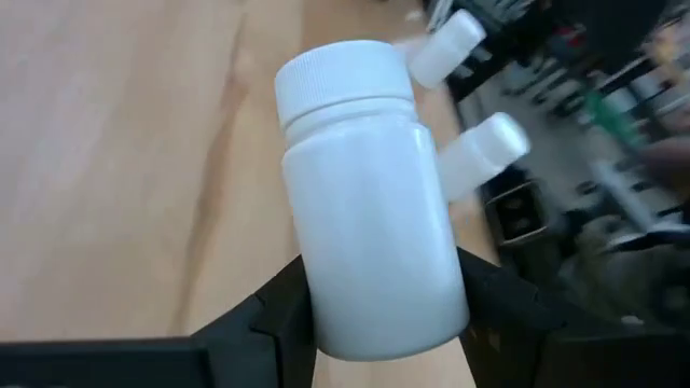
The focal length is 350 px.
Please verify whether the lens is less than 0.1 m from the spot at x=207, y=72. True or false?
False.

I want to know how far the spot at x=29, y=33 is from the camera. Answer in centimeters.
16.3 cm.

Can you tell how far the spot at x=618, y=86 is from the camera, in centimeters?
311.4 cm.

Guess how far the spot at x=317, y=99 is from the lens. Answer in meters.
0.076 m.

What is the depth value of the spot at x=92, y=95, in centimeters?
16.5 cm.

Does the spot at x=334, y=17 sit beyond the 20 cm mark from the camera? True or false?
True.

